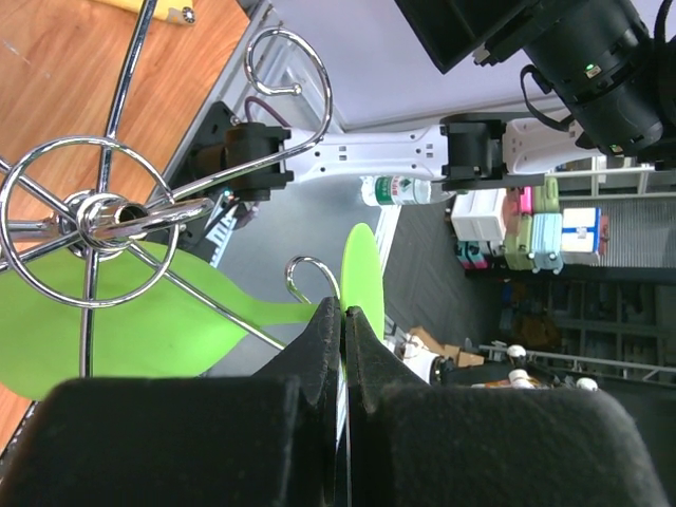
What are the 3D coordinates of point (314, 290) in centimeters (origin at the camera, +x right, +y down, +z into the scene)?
(-5.7, 6.4, 78.4)

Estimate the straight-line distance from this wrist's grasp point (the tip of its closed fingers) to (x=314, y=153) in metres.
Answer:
0.34

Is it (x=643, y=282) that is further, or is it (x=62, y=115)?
(x=643, y=282)

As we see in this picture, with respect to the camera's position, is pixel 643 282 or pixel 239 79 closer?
pixel 239 79

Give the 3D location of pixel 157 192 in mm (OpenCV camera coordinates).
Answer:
(-230, -79, 505)

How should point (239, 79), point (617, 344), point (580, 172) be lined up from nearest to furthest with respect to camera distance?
point (239, 79) → point (580, 172) → point (617, 344)

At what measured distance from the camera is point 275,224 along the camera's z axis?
2.254 ft

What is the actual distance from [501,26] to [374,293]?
160 mm

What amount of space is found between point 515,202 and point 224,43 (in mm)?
3701

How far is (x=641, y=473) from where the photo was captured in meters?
0.03

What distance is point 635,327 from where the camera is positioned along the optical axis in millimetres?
4121

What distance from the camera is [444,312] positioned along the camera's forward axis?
12.205ft

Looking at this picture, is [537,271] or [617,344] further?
[617,344]

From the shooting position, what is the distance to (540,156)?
44.6 centimetres

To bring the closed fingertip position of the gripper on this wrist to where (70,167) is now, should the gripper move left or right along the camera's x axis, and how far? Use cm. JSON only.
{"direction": "left", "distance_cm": 28.0}

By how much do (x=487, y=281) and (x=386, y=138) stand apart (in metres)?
4.72

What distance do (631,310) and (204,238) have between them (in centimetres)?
504.2

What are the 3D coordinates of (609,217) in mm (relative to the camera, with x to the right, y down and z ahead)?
(2533, -384, 3898)

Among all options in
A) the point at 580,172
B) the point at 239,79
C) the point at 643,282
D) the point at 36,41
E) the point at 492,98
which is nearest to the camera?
the point at 36,41

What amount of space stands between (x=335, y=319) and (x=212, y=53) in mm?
565

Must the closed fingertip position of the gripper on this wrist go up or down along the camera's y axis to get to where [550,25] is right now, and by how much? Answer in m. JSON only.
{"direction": "up", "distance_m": 0.150}

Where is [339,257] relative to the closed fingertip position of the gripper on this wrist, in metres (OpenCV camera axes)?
(-0.010, -0.019, 0.708)

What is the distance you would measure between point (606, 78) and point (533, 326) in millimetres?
5296

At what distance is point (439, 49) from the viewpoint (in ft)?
0.75

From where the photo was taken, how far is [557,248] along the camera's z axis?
3.59m

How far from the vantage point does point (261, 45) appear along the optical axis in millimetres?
645

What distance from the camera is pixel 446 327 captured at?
3779 mm
